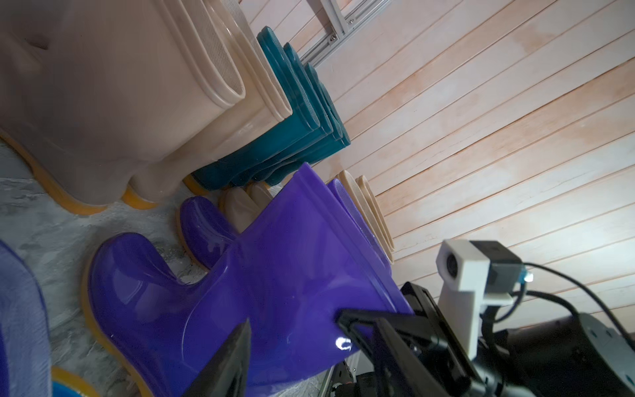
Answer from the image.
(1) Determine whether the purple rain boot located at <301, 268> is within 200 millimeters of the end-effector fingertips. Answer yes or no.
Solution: Yes
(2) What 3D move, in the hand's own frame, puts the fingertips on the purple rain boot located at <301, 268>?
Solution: Left 9 millimeters / down 47 millimeters / forward 86 millimeters
